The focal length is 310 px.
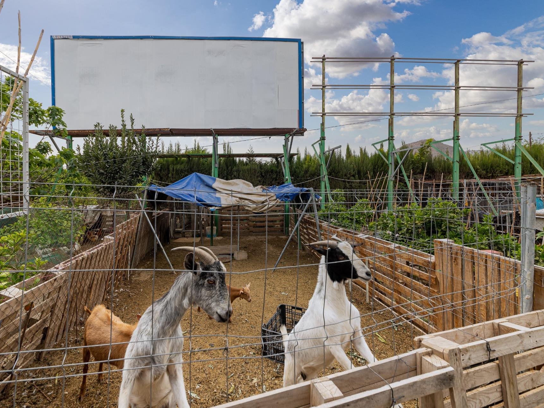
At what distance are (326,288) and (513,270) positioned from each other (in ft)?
6.27

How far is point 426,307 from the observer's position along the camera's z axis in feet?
15.3

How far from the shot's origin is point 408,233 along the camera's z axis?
651cm

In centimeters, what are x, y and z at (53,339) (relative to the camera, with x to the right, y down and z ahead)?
(-278, 172, 382)

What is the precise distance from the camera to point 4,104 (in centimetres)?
479

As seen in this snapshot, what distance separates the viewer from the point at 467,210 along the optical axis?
6.22 meters

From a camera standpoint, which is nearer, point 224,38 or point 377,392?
point 377,392

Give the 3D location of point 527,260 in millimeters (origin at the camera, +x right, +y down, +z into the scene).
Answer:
(2398, 533, 2969)

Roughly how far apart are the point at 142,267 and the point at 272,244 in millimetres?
5154

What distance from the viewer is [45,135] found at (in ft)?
21.8

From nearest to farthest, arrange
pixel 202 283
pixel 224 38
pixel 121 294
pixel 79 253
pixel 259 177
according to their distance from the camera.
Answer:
pixel 202 283 < pixel 79 253 < pixel 121 294 < pixel 224 38 < pixel 259 177

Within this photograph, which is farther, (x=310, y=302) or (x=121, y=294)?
(x=121, y=294)

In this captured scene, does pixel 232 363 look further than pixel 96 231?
No

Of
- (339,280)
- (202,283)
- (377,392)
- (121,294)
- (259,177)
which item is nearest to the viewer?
(377,392)

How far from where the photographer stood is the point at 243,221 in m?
13.5

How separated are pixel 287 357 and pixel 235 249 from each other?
7.64 meters

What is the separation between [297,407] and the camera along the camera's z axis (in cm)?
160

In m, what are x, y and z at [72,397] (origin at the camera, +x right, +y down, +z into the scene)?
(-2.15, 2.09, 3.25)

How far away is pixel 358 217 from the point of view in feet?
28.6

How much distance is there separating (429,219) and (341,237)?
184 cm

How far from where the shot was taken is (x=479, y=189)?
56.7ft

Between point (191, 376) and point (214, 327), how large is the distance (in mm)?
1414

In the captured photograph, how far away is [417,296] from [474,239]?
3.88 ft
